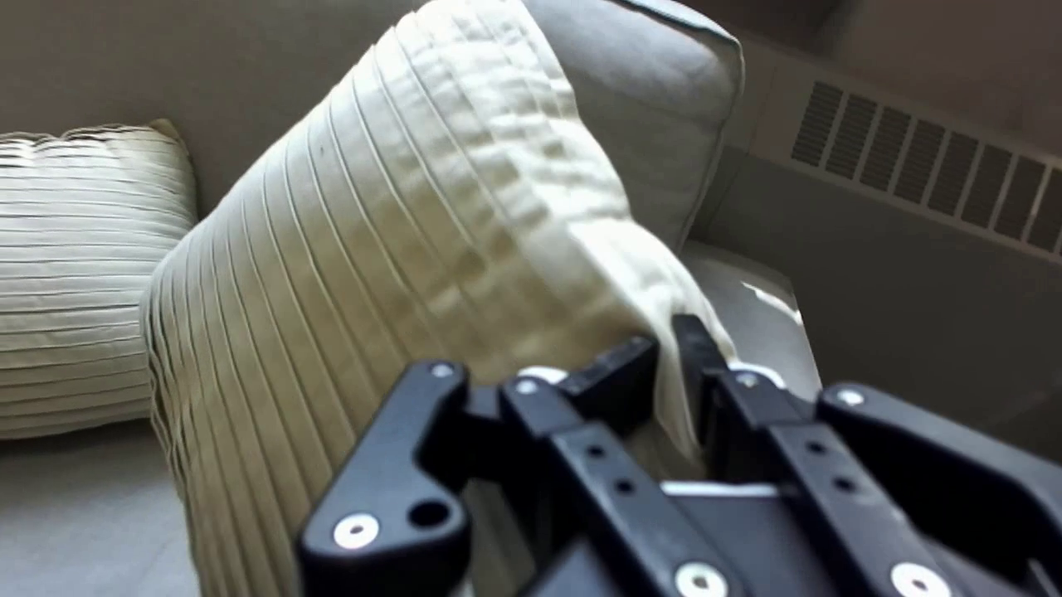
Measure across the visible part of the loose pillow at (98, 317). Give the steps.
Physical size ≈ 26.5 cm
Endpoints: (98, 126), (98, 425)
Size in pixels = 425 − 126 = 299 px
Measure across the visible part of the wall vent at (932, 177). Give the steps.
Physical size ≈ 10.7 cm
Endpoints: (922, 206), (950, 129)
Size in pixels = √((950 − 922)² + (206 − 129)²) = 82 px
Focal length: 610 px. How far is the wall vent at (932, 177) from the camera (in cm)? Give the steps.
Distance = focal length × physical size ÷ size in pixels = 610 × 10.7 ÷ 82 = 79.6 cm
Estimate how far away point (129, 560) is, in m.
0.455
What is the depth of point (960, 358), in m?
0.973
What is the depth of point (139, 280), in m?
0.496
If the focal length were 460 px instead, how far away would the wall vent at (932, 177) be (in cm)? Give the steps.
Distance = focal length × physical size ÷ size in pixels = 460 × 10.7 ÷ 82 = 60.0 cm
